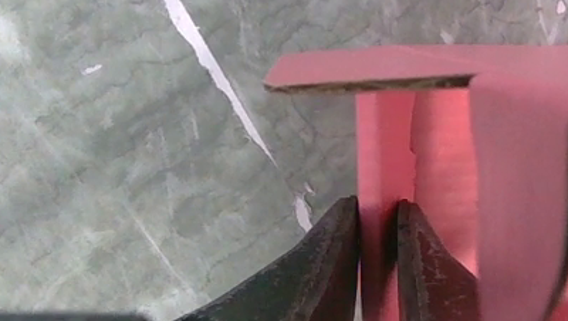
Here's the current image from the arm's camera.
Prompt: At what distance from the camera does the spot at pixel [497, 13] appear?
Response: Approx. 0.148m.

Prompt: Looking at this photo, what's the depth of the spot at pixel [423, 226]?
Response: Approx. 0.120m.

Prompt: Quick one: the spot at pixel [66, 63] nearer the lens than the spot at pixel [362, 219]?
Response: No.

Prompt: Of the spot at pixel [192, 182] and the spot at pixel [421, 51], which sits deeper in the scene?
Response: The spot at pixel [192, 182].

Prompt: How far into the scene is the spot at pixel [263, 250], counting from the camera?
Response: Approx. 0.163m.

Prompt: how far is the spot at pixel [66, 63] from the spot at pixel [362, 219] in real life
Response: Approx. 0.079m.

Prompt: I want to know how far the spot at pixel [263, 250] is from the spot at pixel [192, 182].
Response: Approx. 0.025m.

